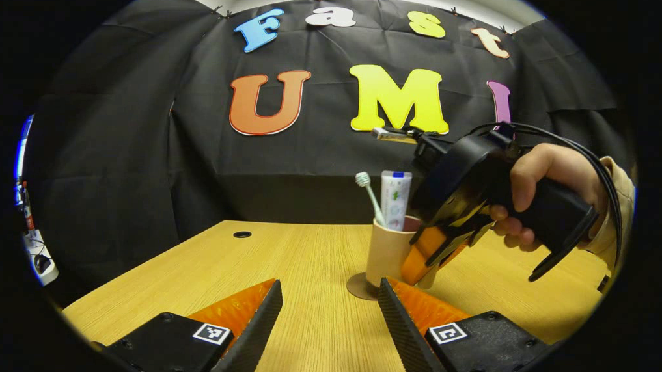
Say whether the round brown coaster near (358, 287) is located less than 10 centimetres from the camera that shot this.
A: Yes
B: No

B

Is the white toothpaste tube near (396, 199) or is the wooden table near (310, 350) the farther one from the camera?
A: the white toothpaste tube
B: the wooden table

A

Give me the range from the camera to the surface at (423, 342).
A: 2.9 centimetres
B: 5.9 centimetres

B

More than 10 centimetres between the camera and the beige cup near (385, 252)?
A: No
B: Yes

B

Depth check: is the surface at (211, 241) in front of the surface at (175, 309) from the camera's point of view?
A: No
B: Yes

A

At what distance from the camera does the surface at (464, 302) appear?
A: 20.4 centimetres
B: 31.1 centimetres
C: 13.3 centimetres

A

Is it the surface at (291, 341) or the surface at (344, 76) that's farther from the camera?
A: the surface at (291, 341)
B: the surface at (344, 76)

B

